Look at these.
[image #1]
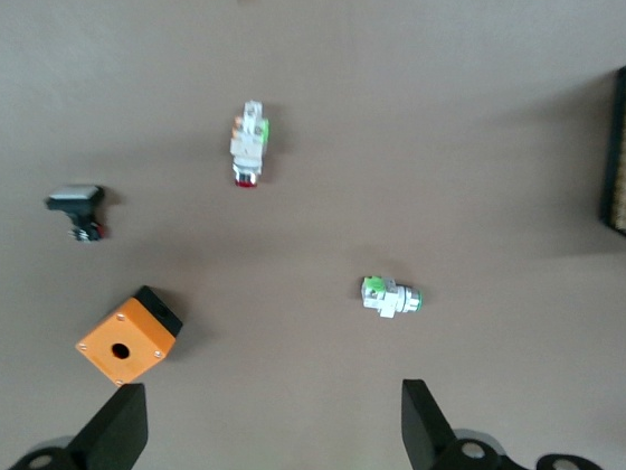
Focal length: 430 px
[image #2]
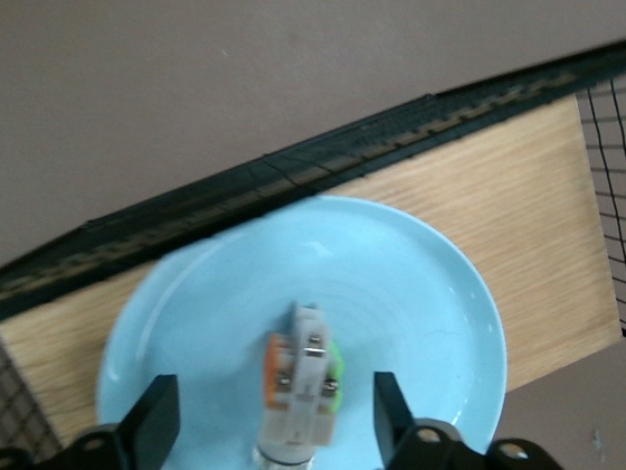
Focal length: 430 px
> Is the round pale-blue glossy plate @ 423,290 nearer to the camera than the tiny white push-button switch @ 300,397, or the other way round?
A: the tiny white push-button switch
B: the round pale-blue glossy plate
A
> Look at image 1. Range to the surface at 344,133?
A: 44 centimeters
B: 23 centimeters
A
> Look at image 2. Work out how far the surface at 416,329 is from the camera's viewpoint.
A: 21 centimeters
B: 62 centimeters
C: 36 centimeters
A
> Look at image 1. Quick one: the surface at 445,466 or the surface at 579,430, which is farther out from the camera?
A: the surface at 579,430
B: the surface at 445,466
A
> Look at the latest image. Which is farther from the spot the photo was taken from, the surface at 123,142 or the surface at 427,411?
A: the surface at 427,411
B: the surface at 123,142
B
